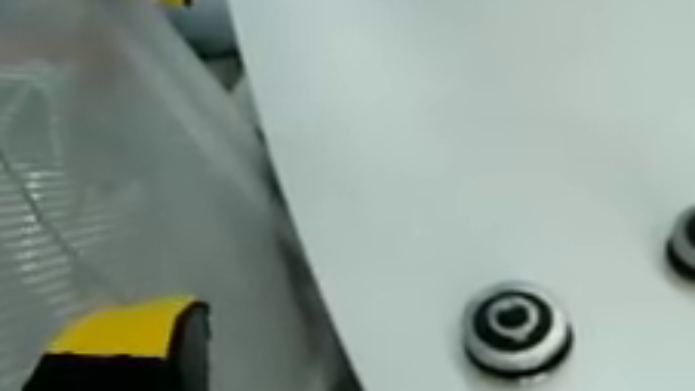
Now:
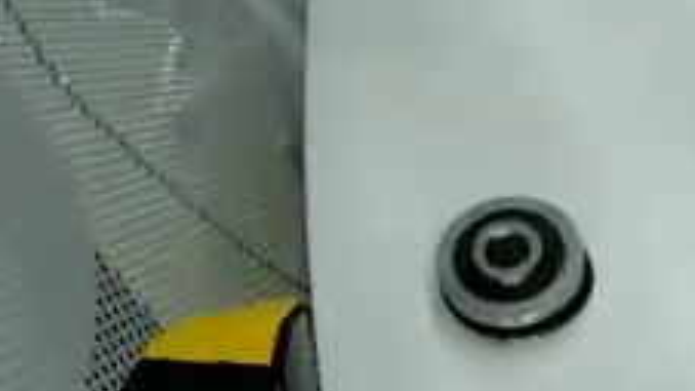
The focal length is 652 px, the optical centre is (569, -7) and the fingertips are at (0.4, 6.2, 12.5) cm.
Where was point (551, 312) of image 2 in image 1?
[551, 355]
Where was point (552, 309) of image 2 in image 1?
[550, 353]
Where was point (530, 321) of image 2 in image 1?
[537, 364]
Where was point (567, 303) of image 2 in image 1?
[560, 347]
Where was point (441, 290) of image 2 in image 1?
[465, 349]
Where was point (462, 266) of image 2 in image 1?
[482, 330]
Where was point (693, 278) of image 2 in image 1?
[641, 321]
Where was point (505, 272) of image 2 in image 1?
[514, 331]
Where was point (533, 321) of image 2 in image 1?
[539, 363]
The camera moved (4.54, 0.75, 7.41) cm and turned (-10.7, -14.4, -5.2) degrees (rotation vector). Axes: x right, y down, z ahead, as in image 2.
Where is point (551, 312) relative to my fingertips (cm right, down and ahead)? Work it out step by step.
In image 1: (551, 355)
Lens distortion: large, but it has little effect on this depth
Corrected for the turn = (551, 355) rotated by (10.7, 14.4, 5.2) degrees = (686, 218)
Parallax in x = 686 − 551 = 135 px
Pixels from centre = 686 − 569 = 117 px
Depth = (focal length × move right − pixels from centre × move ahead) ÷ parallax = (652 × 4.54 − 117 × 7.41) ÷ 135 = (2960.08 − 866.97) ÷ 135 = 2093.11 ÷ 135 = 15.5 cm
Right of the camera ≈ -0.5 cm
Down from the camera ≈ 8.3 cm
From the fingertips = (right, down, depth) − fingertips = (-0.5, 8.3, 15.5) − (0.4, 6.2, 12.5) = (-0.9, 2.1, 3.0) cm
Between the fingers? no
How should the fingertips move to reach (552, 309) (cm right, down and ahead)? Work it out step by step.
In image 1: (550, 353)
Lens distortion: large, but it has little effect on this depth
Corrected for the turn = (550, 353) rotated by (10.7, 14.4, 5.2) degrees = (686, 216)
Parallax in x = 686 − 552 = 134 px
Pixels from centre = 686 − 569 = 117 px
Depth = (focal length × move right − pixels from centre × move ahead) ÷ parallax = (652 × 4.54 − 117 × 7.41) ÷ 134 = (2960.08 − 866.97) ÷ 134 = 2093.11 ÷ 134 = 15.6 cm
Right of the camera ≈ -0.5 cm
Down from the camera ≈ 8.2 cm
From the fingertips = (right, down, depth) − fingertips = (-0.5, 8.2, 15.6) − (0.4, 6.2, 12.5) = (-0.9, 2.0, 3.1) cm
Between the fingers? no
